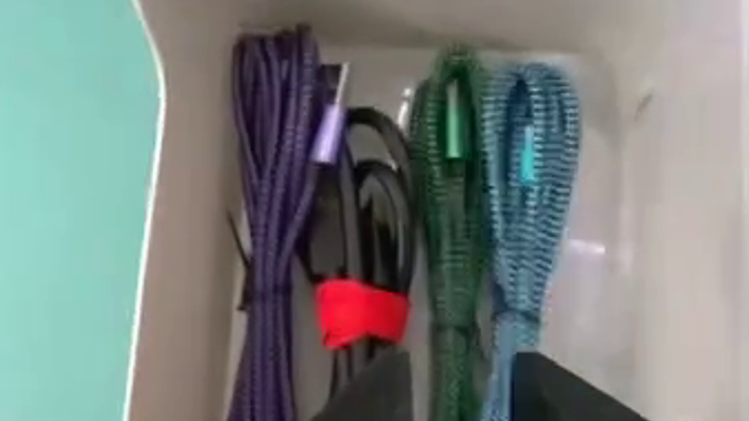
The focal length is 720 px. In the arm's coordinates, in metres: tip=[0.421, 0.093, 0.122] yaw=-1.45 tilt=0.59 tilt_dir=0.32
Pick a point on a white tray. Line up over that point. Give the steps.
White tray: pixel (162, 293)
Where the gripper would land: (481, 398)
Gap right in the picture ~ -0.082 m
Gap up in the picture ~ 0.026 m
Picture right, in the arm's axes = (cos(yaw), sin(yaw)) = (cos(-1.45), sin(-1.45)) = (0.121, -0.993)
Picture up, in the arm's axes = (-sin(yaw), cos(yaw)) = (0.993, 0.121)
Move = gap right * picture right + gap up * picture up = -0.082 * (0.121, -0.993) + 0.026 * (0.993, 0.121) = (0.016, 0.085) m
Goal = tip + move = (0.421, 0.093) + (0.016, 0.085) = (0.437, 0.178) m
Distance to move = sqrt(0.016**2 + 0.085**2) = 0.086 m
Lined up already (within 0.02 m)? 0.086 >= 0.02, so no
